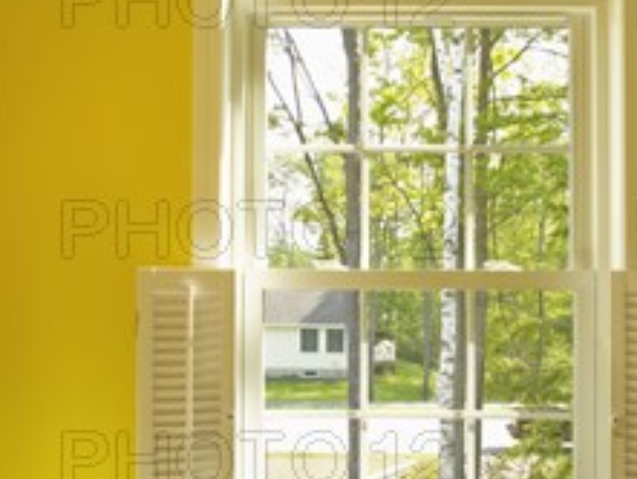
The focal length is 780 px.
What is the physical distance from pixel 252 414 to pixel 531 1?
106 cm

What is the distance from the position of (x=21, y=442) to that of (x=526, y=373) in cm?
108

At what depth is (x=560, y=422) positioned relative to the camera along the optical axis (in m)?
1.65

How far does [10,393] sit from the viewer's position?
5.36ft

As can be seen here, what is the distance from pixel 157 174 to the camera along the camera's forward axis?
1.63 meters

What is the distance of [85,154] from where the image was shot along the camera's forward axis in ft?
5.42

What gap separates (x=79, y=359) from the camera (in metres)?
1.63

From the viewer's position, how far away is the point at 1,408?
163 centimetres

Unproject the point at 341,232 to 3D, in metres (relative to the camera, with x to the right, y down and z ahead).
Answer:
(0.05, -0.01, 1.70)

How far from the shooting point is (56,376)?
1628mm

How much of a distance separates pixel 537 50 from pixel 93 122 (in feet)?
3.15

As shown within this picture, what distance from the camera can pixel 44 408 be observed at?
5.33 ft

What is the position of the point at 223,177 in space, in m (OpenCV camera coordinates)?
(-0.19, -0.12, 1.63)

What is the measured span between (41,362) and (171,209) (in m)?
0.42

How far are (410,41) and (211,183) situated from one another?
0.54 m

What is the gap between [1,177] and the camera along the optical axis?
5.47ft

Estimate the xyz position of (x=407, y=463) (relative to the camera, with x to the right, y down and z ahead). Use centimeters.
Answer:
(20, 49, 167)

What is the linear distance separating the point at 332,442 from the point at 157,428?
0.40 meters
